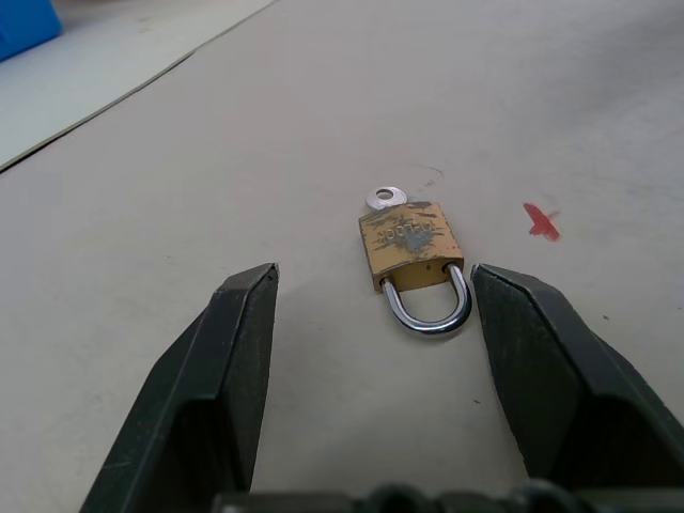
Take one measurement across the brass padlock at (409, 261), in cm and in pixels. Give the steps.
Actual span ≈ 2.3 cm
Endpoints: (371, 271), (459, 250)
Apparent span = √((459 - 371)² + (271 - 250)²) = 90 px
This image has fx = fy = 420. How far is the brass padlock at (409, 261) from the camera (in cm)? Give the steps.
Depth = focal length × actual span / apparent span = 420 × 2.3 / 90 = 10.7 cm
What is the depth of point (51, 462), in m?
0.093
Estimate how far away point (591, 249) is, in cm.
11.6
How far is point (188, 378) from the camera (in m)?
0.061
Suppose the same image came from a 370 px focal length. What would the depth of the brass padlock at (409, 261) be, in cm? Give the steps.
Depth = focal length × actual span / apparent span = 370 × 2.3 / 90 = 9.5 cm
